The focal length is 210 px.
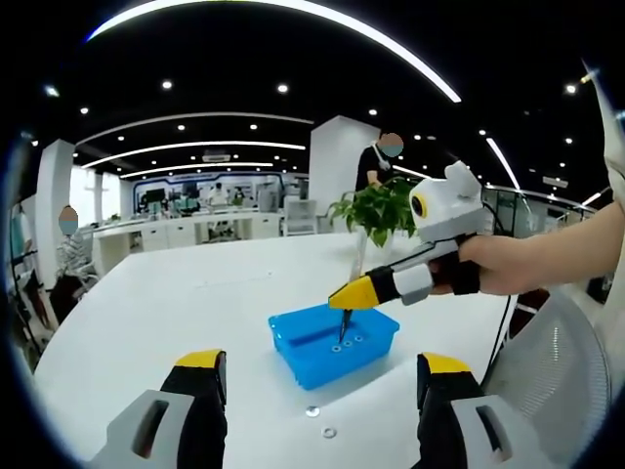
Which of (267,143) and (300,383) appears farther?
(267,143)

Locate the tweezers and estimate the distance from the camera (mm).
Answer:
[343,328], 218 mm

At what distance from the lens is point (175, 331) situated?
0.294 metres

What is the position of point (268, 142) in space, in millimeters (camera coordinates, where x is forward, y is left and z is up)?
(4516, 1428, 2848)

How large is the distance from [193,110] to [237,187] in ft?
8.538

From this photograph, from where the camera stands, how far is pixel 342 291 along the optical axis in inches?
7.43

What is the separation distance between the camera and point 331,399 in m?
0.209

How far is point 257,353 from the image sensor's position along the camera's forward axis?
0.934 feet

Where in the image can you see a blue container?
[322,353]

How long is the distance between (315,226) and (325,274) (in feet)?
8.807

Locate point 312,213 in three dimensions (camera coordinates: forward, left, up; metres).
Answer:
(3.252, 0.185, 0.661)

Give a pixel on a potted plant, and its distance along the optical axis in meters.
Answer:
[376, 209], 0.705 meters

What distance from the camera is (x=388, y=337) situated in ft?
0.911

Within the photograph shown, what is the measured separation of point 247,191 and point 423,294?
18.040ft

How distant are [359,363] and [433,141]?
185.45 inches

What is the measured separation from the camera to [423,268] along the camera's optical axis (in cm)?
15.8

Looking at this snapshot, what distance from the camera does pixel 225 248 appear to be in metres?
0.906

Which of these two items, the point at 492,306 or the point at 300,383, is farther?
the point at 492,306

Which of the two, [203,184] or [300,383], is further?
[203,184]

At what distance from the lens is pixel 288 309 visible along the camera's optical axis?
425 mm
